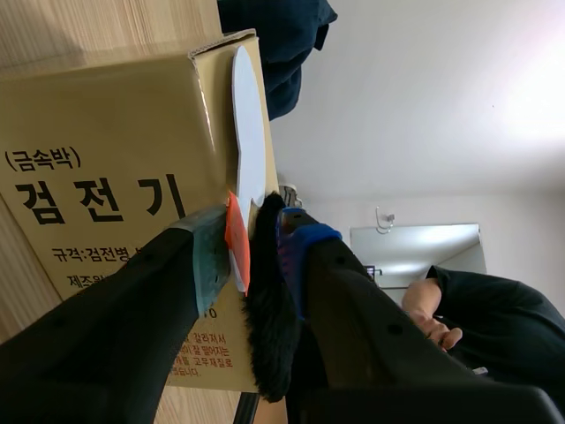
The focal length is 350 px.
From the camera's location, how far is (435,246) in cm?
254.9

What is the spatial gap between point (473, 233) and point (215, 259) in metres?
2.563

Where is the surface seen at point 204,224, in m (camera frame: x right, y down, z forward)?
(-0.024, 0.004, 0.100)

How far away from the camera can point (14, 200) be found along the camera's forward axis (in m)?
0.145

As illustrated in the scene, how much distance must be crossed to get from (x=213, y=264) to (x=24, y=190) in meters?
0.098

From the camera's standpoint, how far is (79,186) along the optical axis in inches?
5.38

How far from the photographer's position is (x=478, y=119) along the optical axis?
1.496 m

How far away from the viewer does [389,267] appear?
2958mm

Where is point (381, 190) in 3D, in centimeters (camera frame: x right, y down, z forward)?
(61.8, -12.9, 228.3)

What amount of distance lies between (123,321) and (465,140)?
6.093ft

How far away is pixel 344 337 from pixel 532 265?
2.573 meters

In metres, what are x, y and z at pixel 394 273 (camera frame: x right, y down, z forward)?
(0.904, 0.541, 2.944)

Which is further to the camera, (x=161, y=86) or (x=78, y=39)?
(x=78, y=39)

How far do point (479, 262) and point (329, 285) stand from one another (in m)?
2.545

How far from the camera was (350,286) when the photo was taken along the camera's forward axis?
7.5cm

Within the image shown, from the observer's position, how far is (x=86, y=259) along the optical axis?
15.7cm

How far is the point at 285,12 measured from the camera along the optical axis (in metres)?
0.474

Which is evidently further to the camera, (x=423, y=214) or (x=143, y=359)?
(x=423, y=214)

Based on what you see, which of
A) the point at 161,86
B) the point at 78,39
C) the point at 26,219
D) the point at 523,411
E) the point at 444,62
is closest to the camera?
the point at 523,411

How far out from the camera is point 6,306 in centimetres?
15.0

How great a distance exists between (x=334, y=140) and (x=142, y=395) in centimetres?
171.7

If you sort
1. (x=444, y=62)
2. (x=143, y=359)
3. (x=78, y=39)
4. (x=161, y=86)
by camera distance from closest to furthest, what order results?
(x=143, y=359) → (x=161, y=86) → (x=78, y=39) → (x=444, y=62)

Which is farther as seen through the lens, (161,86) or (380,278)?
(380,278)
